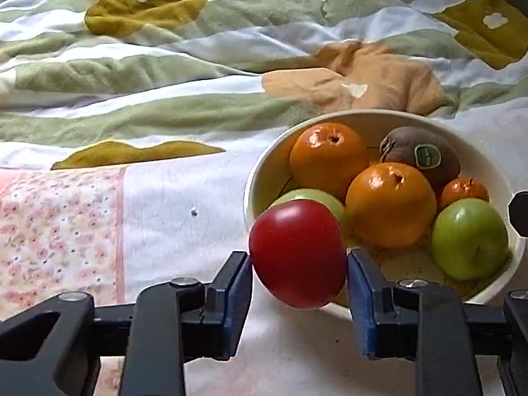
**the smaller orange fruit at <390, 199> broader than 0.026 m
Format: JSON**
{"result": true}

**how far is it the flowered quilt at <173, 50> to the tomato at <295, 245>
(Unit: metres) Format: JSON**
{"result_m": 0.771}

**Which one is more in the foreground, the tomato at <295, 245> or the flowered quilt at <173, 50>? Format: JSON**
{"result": "tomato"}

